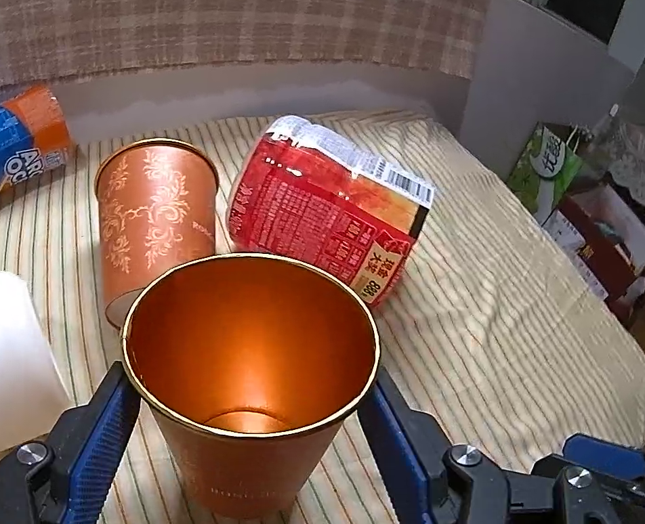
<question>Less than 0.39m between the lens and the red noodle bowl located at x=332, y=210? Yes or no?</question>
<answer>Yes</answer>
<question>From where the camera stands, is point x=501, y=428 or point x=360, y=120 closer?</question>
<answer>Point x=501, y=428</answer>
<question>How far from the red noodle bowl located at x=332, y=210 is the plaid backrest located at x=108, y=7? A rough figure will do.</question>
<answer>0.22m</answer>
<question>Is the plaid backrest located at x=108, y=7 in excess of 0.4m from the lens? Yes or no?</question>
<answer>No</answer>
